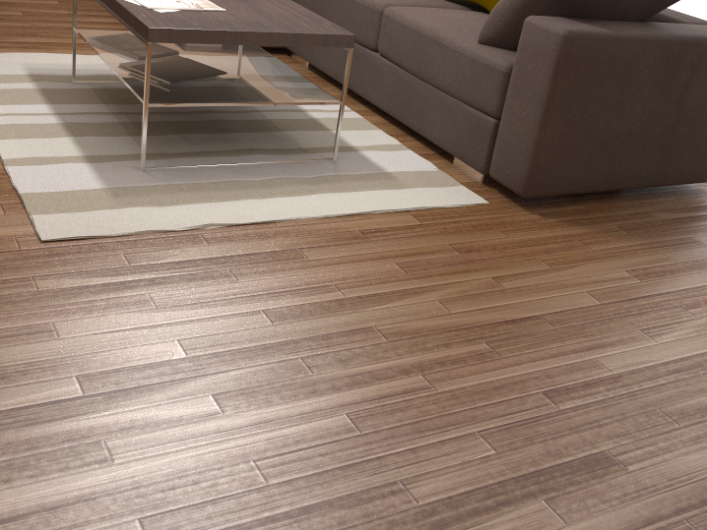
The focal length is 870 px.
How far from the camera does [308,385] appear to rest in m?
2.27

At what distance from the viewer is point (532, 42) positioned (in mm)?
3402

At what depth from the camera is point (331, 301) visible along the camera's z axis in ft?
8.80

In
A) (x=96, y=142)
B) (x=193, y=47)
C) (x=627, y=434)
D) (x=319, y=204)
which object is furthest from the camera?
(x=193, y=47)

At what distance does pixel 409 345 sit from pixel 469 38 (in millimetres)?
1841

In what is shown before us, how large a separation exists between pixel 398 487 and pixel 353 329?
66 cm

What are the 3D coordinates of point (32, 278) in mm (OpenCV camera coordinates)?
(-923, 39, 2536)

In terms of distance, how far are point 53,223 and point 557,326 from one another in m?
1.65

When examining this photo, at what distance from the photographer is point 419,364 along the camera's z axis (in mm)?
2442

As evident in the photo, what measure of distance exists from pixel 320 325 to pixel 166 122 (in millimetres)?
1719

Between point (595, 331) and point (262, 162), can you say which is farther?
point (262, 162)

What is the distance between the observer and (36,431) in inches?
77.3

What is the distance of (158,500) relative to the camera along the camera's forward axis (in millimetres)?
1832

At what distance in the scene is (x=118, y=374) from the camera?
2195 millimetres

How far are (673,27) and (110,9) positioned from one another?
7.78 feet

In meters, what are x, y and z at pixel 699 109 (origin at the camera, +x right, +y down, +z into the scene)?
(1.54, -0.69, 3.84)

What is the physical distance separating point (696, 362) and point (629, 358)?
0.22 meters

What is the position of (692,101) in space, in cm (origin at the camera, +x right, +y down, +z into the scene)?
(149, -72, 379)

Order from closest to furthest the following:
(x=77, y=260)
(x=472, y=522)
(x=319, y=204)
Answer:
(x=472, y=522), (x=77, y=260), (x=319, y=204)

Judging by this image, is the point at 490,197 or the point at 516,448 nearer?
the point at 516,448

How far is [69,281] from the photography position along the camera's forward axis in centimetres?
255

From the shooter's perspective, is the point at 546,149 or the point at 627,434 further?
the point at 546,149

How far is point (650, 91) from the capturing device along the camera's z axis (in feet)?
11.9
